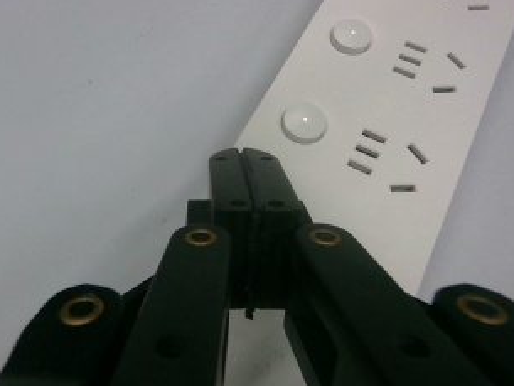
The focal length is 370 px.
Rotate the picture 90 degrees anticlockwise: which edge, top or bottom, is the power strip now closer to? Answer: top
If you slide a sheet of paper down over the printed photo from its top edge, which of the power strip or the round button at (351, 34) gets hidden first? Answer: the round button
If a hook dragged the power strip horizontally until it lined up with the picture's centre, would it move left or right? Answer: left
